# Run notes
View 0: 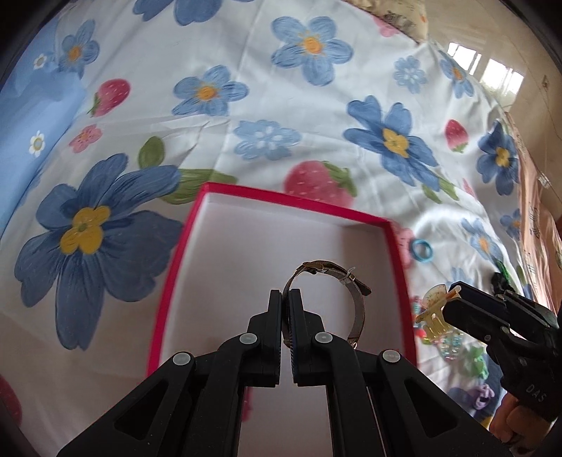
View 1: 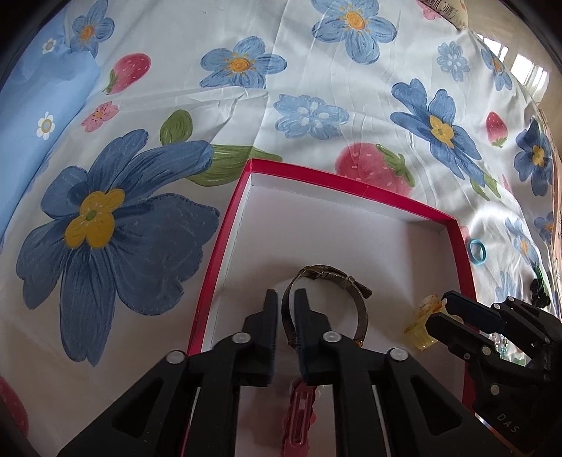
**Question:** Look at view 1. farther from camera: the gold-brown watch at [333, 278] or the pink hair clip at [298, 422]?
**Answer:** the gold-brown watch

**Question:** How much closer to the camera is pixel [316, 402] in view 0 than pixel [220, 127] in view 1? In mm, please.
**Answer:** 104 millimetres

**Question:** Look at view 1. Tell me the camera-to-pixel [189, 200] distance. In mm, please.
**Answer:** 172 millimetres

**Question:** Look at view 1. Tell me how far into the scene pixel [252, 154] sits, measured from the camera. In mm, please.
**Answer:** 232 millimetres

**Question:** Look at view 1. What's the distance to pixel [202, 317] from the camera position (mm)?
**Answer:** 103 millimetres

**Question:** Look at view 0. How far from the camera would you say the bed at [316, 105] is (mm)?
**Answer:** 390 millimetres

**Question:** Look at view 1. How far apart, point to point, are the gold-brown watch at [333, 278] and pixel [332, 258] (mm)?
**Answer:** 18 millimetres

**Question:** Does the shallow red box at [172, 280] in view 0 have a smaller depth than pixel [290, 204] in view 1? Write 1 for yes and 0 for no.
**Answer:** 1

